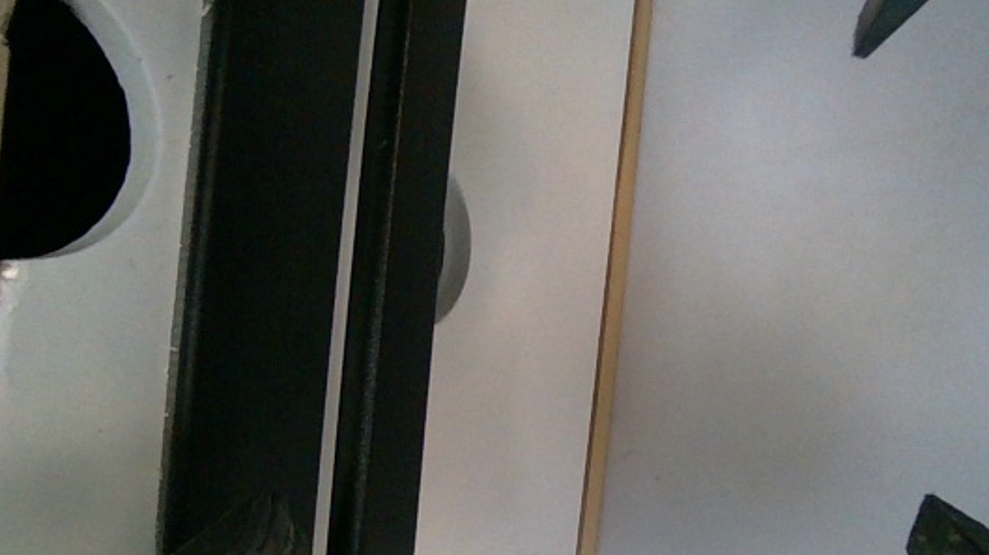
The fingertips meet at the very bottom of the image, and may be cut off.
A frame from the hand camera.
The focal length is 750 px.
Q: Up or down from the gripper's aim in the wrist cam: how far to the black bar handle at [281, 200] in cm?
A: 3.6 cm up
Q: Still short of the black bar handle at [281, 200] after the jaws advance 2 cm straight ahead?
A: yep
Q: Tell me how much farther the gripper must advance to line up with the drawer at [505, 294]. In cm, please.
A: 10.6 cm
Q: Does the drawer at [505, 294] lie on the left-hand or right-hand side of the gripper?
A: left
